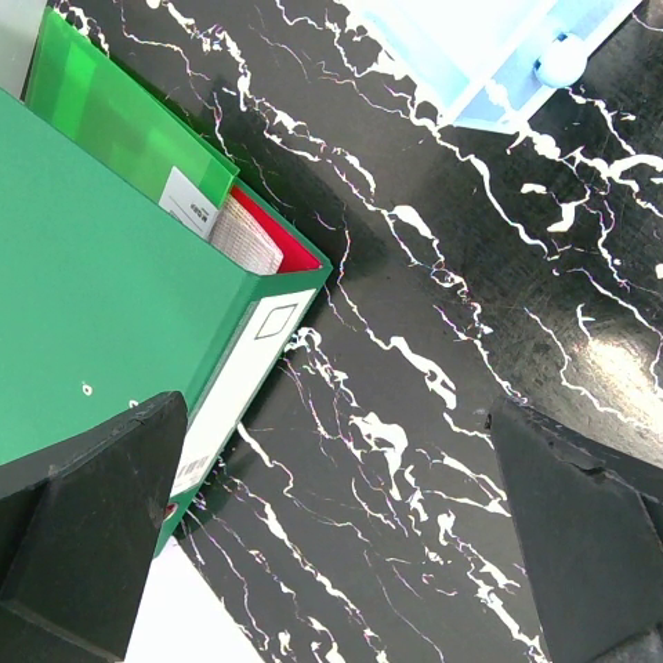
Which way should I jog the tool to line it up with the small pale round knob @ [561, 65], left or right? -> Looks like right.
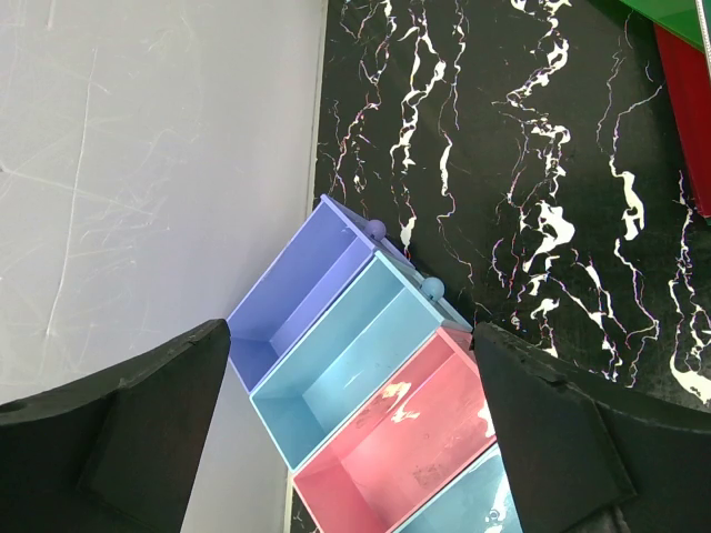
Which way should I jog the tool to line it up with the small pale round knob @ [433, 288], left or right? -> Looks like right.
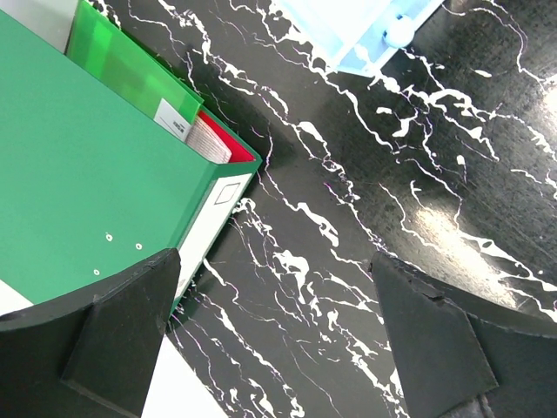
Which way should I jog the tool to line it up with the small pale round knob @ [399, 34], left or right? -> Looks like right.
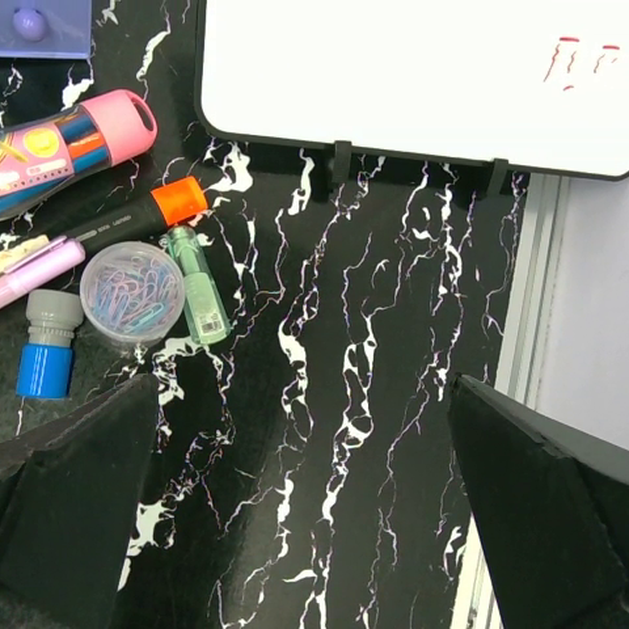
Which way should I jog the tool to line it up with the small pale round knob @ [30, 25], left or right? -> Looks like left.
